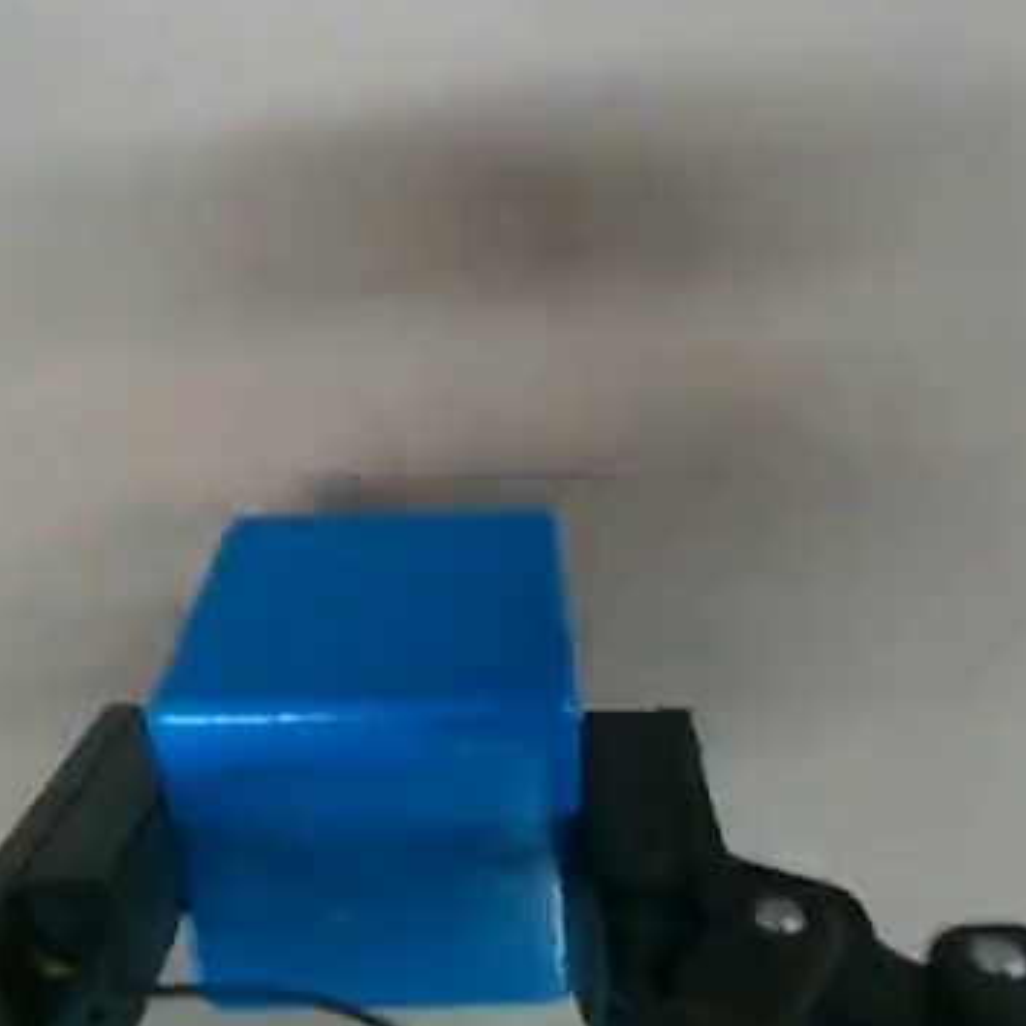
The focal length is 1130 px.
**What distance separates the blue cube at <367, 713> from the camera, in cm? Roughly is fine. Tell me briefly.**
The camera is separated from the blue cube at <367, 713> by 12 centimeters.

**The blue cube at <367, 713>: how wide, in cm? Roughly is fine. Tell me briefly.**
The blue cube at <367, 713> measures 5 centimeters across.

